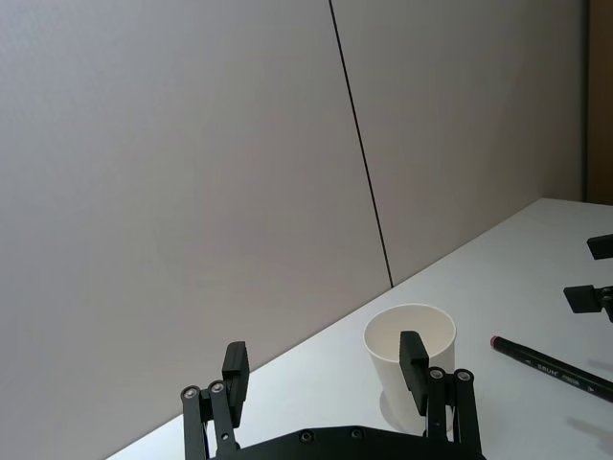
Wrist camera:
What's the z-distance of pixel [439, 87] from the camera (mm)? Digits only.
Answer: 607
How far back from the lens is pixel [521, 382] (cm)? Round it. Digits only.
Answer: 41
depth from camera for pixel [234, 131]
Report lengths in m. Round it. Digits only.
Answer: 0.47
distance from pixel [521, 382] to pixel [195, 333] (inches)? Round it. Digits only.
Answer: 15
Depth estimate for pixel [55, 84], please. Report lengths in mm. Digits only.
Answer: 373
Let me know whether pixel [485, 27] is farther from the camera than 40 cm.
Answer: yes
